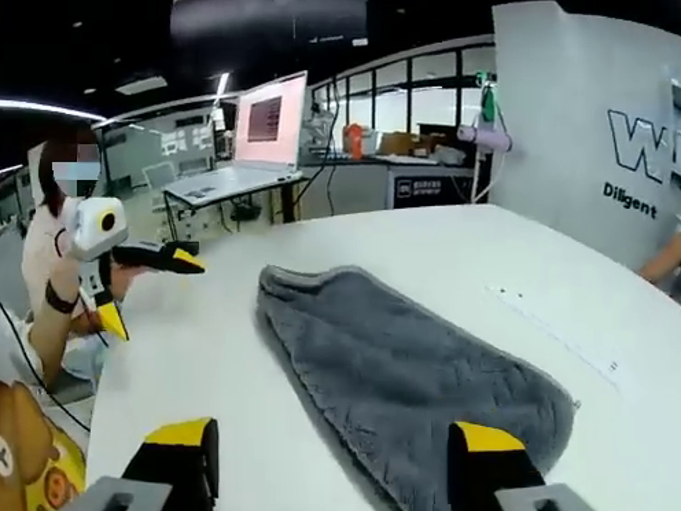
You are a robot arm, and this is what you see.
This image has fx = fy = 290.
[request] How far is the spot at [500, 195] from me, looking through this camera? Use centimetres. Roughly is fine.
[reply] Approx. 233cm.
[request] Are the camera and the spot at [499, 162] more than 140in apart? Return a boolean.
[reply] False
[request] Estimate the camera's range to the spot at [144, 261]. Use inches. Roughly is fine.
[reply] Approx. 13in.
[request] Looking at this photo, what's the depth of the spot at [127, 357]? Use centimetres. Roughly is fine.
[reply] Approx. 29cm.
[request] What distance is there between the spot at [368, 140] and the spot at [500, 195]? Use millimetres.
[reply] Approx. 1310mm.
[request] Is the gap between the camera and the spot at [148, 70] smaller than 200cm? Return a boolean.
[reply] False
